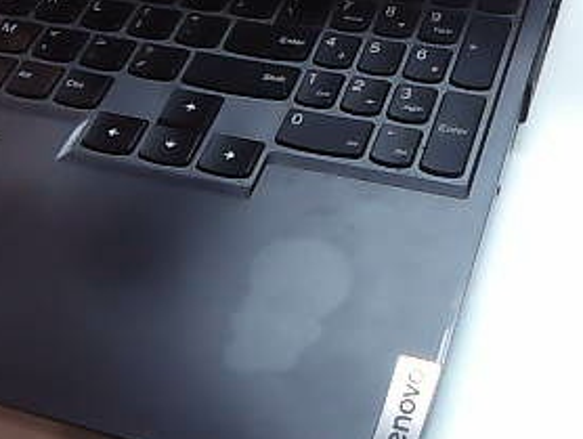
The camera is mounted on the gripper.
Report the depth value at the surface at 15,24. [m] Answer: Depth: 0.354 metres.
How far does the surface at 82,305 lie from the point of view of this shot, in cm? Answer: Roughly 27.1 centimetres from the viewpoint.
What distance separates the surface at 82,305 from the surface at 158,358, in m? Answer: approx 0.030 metres
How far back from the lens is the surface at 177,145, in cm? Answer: It's about 30.6 centimetres away.
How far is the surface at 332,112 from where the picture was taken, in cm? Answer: About 30.9 centimetres.
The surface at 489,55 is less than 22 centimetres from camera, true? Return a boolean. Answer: false
